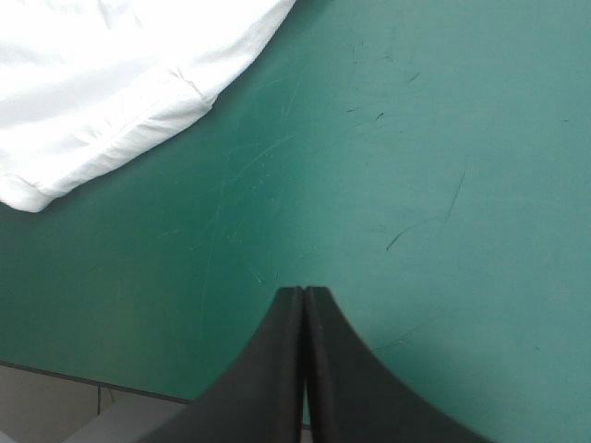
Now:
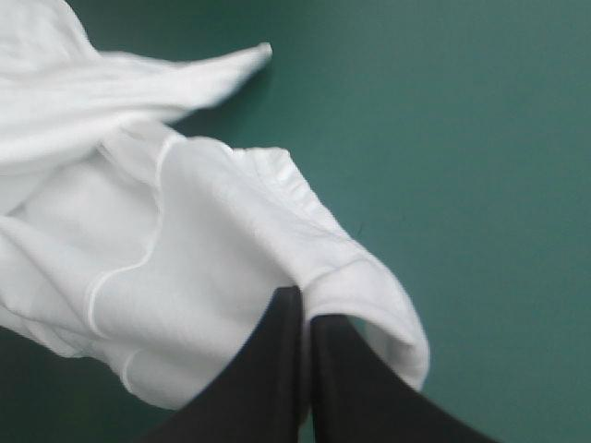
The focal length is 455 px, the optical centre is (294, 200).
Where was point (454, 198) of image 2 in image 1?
out of view
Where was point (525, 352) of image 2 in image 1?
out of view
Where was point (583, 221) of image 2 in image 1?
out of view
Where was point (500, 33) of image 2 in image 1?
out of view
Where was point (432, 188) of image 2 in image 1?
out of view
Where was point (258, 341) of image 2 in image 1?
on the gripper
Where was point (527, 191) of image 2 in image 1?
out of view
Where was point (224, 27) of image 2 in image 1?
out of view
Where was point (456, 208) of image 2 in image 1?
out of view
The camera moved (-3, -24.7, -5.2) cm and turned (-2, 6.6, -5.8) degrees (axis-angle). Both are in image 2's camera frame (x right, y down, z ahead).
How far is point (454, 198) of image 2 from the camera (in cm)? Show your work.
Same point in image 1: out of view, so can't triangulate
Depth ≈ 38.7 cm
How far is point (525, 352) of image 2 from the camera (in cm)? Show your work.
Same point in image 1: out of view, so can't triangulate
Depth ≈ 35.4 cm
